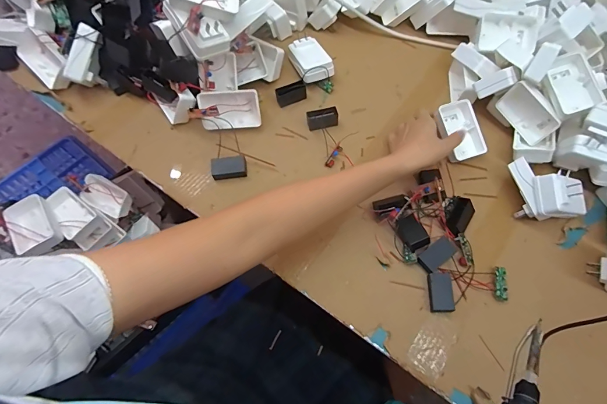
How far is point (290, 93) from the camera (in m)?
0.575
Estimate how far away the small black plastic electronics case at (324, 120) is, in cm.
56.9
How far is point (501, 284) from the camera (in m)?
0.468
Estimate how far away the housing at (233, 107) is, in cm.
55.0
